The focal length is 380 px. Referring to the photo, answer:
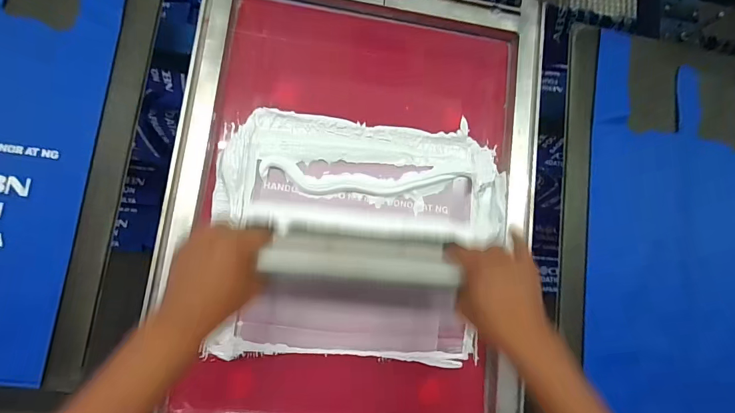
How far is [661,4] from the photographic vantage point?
0.612 m

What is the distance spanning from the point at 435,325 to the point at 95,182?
476mm

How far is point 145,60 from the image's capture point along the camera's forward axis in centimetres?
50.8

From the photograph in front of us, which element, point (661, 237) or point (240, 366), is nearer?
point (240, 366)

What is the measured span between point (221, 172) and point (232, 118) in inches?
3.04

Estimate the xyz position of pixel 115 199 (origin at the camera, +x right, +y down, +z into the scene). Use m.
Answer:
(-0.322, -0.009, 0.481)

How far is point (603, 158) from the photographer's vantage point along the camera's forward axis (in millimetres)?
609

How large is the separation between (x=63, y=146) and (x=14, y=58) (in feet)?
0.410

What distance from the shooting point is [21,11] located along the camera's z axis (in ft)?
1.628

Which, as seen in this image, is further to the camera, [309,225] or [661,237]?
[661,237]

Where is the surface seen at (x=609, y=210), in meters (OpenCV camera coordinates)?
(0.393, 0.007, 0.611)

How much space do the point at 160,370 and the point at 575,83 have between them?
0.635 metres

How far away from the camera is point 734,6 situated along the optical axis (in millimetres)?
612

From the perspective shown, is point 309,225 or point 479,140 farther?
point 479,140

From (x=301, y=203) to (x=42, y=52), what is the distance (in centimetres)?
40.8

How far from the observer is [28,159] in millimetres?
474

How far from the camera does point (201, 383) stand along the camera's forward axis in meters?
0.485

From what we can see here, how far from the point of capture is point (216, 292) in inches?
13.33

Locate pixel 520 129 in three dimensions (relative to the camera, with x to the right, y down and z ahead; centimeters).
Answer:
(21.4, -10.8, 52.6)

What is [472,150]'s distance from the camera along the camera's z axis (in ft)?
1.757

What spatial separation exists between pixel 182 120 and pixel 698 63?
76.6 cm
